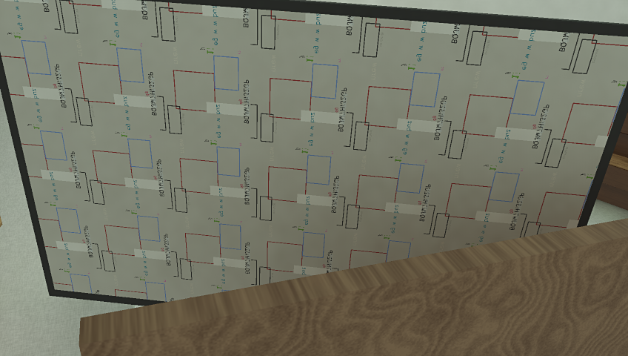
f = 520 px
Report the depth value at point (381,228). 524 mm
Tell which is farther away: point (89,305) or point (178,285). point (89,305)
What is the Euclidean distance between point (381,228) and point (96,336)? 316 mm
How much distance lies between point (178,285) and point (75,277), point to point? 120 mm
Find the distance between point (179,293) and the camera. 590 mm
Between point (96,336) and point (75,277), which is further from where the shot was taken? point (75,277)
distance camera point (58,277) 596 mm
